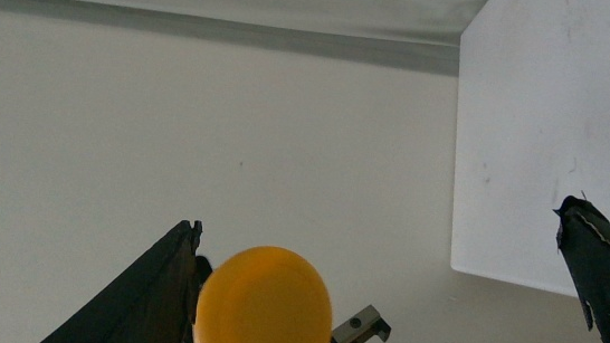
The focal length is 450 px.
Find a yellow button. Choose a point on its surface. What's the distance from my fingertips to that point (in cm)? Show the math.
Where the fingertips would meet: pixel (359, 222), depth ≈ 10.0 cm
Yellow button: pixel (264, 313), depth ≈ 11.1 cm
Forward = object depth - fingertip depth = 11.1 - 10.0 = 1.1 cm
Right of the fingertips ≈ -2.3 cm
Down from the fingertips ≈ 2.5 cm
Straight-line distance = √(forward² + right² + down²) = √(1.1² + (-2.3)² + 2.5²) = 3.6 cm
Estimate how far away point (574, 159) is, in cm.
49.0
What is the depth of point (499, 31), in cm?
72.8
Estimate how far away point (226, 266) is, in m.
0.116
